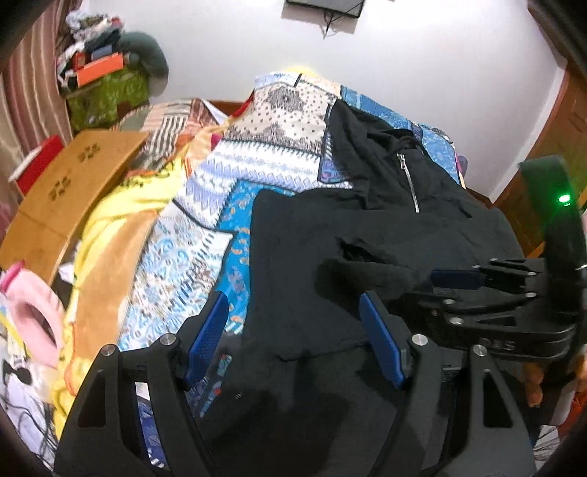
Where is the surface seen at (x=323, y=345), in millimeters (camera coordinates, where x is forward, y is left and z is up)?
(208, -29, -110)

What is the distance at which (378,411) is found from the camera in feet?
0.513

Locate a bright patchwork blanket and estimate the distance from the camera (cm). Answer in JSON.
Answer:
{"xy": [206, 228], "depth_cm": 31.8}

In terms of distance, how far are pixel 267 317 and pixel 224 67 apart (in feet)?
4.722

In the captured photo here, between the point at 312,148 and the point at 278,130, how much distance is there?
0.271 feet

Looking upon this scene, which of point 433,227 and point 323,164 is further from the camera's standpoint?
point 323,164

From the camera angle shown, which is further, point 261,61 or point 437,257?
point 261,61

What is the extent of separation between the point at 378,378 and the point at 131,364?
8.32 inches

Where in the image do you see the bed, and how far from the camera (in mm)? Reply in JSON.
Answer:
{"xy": [279, 110], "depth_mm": 445}

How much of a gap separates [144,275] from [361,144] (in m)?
0.412

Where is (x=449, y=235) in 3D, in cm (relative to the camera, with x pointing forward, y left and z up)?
(30.0, -24.8, 0.2)

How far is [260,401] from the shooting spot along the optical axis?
17.4cm

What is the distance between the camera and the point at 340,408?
165 mm

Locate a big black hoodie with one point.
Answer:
(367, 235)

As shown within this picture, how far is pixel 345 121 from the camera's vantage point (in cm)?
43.2

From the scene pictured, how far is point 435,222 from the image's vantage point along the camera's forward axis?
1.034 ft

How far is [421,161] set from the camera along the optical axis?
35.0cm

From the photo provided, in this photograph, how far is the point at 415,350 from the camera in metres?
0.065

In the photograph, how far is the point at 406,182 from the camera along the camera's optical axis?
34.6 cm

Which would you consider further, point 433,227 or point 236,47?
point 236,47
